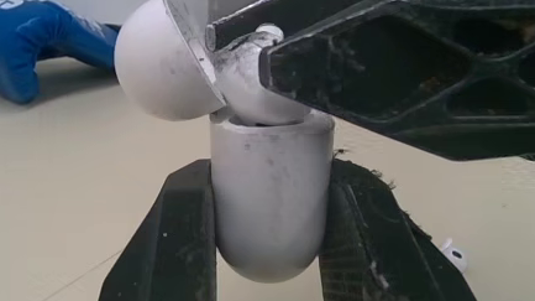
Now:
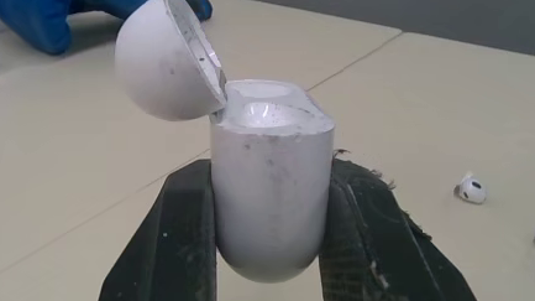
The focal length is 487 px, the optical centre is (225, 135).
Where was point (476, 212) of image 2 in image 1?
hidden
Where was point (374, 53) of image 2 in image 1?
hidden
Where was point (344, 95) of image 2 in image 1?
hidden
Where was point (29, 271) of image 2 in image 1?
out of view
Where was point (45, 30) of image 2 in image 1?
[11, 79]
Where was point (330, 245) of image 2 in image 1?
on the gripper
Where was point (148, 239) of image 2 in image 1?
on the gripper
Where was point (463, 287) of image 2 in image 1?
on the gripper
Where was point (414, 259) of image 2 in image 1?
on the gripper
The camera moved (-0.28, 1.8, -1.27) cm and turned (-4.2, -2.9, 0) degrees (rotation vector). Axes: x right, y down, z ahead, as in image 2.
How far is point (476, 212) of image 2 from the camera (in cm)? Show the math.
In image 1: hidden, so can't triangulate
Depth ≈ 29.9 cm
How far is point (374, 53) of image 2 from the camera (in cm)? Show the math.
In image 1: hidden, so can't triangulate
Depth ≈ 56.8 cm
